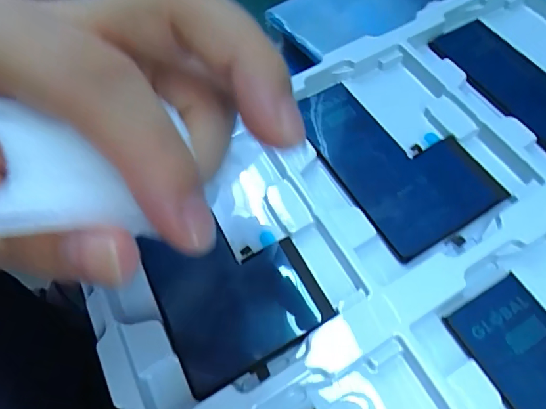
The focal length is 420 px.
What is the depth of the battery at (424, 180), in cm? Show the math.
Edge pixels: (336, 84), (452, 234)
Real span ≈ 9.9 cm
Span in the image = √((452 - 336)² + (234 - 84)²) = 190 px
Depth = focal length · real span / span in the image = 420 · 9.9 / 190 = 21.9 cm
